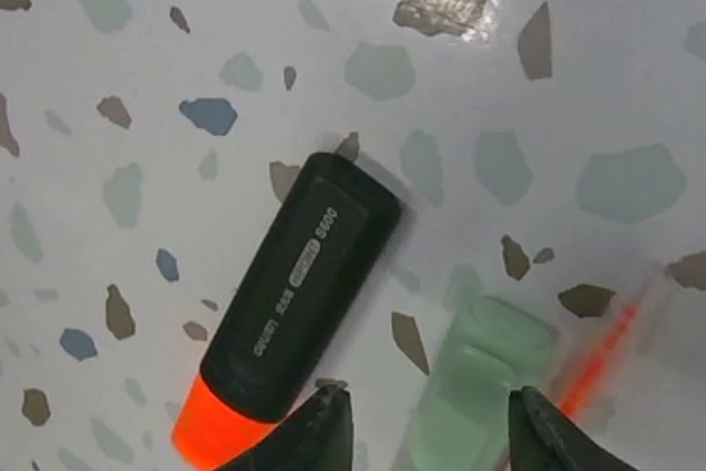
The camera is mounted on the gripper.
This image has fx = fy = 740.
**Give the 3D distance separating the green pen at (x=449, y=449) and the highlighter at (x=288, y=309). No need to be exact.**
about 5 centimetres

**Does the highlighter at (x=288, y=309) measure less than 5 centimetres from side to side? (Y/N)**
Y

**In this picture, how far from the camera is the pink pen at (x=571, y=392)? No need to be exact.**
about 17 centimetres

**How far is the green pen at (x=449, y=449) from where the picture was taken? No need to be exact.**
about 17 centimetres

